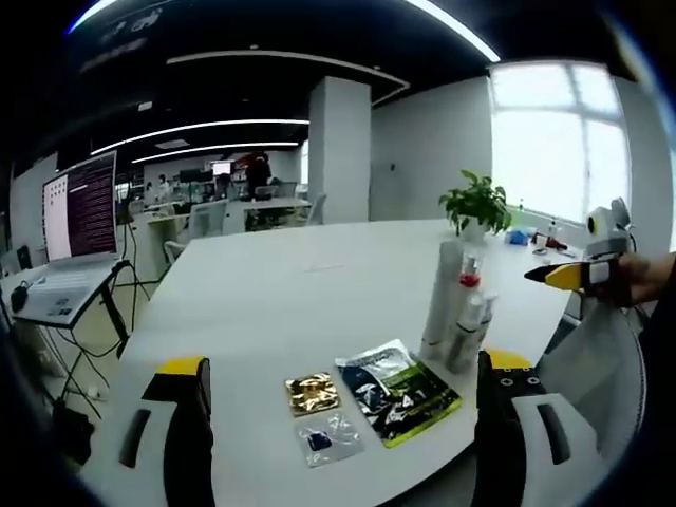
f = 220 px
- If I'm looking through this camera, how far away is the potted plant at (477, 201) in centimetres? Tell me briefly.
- Roughly 89.8 cm from the viewpoint.
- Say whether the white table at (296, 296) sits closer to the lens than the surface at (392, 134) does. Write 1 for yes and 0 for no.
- 1
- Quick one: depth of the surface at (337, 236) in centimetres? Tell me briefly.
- About 104.9 cm from the camera.
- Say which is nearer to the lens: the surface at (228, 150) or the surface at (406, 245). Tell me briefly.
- The surface at (406, 245) is closer.
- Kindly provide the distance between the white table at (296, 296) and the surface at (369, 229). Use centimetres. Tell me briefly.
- It comes to 76.7 cm.
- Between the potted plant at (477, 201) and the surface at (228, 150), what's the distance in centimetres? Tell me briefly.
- The distance is about 598.6 cm.
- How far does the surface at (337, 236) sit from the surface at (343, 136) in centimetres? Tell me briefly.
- Around 239.0 cm.
